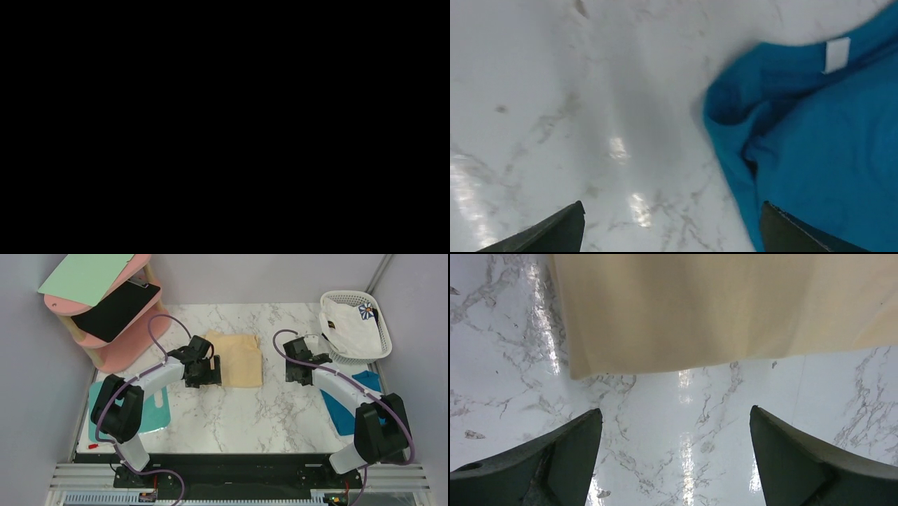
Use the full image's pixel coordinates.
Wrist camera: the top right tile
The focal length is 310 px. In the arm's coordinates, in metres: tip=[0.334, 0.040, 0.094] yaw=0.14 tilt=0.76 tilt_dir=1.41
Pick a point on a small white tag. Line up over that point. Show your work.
Small white tag: pixel (837, 54)
Going straight down, the gripper lands at: (640, 180)
Offset right in the picture ≈ 0.160 m
Offset up in the picture ≈ 0.096 m
Picture right, in the arm's axes = (cos(yaw), sin(yaw)) = (cos(0.14), sin(0.14)) = (0.990, 0.140)
Picture up, in the arm's axes = (-sin(yaw), cos(yaw)) = (-0.140, 0.990)
Move = offset right × picture right + offset up × picture up = 0.160 × (0.990, 0.140) + 0.096 × (-0.140, 0.990) = (0.145, 0.117) m
New position = tip + move = (0.334, 0.040) + (0.145, 0.117) = (0.479, 0.157) m
Length of the move = √(0.145² + 0.117²) = 0.186 m
Lined up to begin with (within 0.02 m)? 0.186 ≥ 0.02, so no
